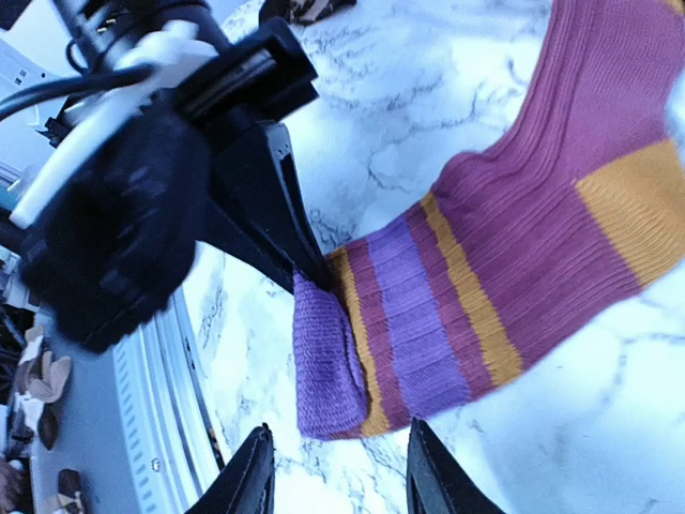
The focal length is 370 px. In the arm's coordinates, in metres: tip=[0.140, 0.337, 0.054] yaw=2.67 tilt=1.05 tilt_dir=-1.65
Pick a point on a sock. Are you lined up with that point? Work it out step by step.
Sock: pixel (536, 230)
Spot straight below the gripper: (405, 436)
Error right in the image ≈ 0.064 m
Error up in the image ≈ 0.066 m
Image right, in the arm's axes = (cos(yaw), sin(yaw)) = (cos(2.67), sin(2.67)) = (-0.891, 0.454)
Image up, in the arm's axes = (-sin(yaw), cos(yaw)) = (-0.454, -0.891)
Move = error right × image right + error up × image up = 0.064 × (-0.891, 0.454) + 0.066 × (-0.454, -0.891) = (-0.087, -0.030) m
Target = tip + move = (0.140, 0.337) + (-0.087, -0.030) = (0.053, 0.307) m
Distance to move = √((-0.087)² + (-0.030)²) = 0.092 m
Lined up (within 0.02 m)? 0.092 ≥ 0.02, so no
